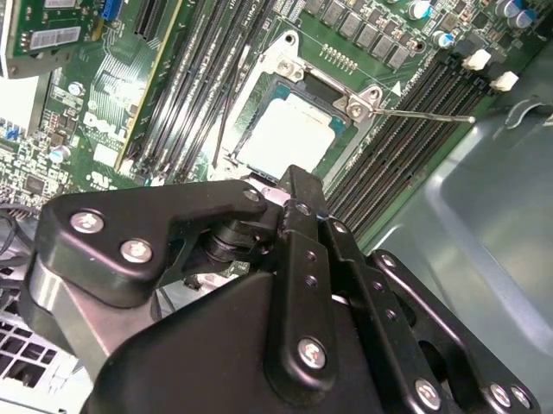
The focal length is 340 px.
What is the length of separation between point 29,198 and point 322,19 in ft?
0.726

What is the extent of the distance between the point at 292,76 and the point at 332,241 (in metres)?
0.108

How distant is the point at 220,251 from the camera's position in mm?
106

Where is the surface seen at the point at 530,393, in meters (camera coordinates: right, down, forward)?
(0.066, 0.049, 0.087)

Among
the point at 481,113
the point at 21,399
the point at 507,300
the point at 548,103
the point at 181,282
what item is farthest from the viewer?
the point at 181,282

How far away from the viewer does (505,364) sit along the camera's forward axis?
13.0 centimetres

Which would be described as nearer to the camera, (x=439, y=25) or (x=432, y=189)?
(x=439, y=25)

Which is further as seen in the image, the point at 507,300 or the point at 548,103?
the point at 548,103

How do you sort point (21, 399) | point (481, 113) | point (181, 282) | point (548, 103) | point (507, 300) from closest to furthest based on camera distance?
point (507, 300) → point (548, 103) → point (481, 113) → point (21, 399) → point (181, 282)

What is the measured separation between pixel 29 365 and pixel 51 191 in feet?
0.387

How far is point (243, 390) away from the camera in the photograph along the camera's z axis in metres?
0.057

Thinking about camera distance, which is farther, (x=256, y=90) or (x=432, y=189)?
(x=432, y=189)

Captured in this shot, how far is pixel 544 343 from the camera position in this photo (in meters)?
0.121

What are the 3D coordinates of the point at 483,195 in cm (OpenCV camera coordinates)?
(10.9, -0.5, 17.8)

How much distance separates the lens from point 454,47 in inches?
6.61

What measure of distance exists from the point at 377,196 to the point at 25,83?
0.216 m

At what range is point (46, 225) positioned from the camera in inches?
2.55

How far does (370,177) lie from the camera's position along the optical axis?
0.714 feet

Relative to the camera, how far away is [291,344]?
0.203 feet

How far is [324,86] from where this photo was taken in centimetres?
19.1

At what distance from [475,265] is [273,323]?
0.133 metres

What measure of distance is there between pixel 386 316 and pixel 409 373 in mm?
16

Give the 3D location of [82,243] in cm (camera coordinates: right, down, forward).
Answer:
(-3.6, 0.7, 6.3)
